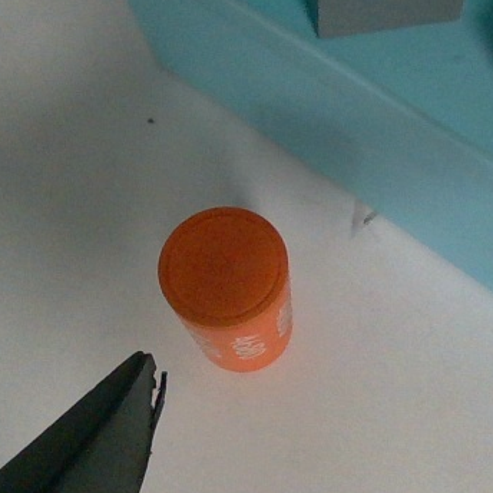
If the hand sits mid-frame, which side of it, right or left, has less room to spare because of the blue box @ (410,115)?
Right.
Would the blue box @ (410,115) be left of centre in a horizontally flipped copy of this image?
Yes.
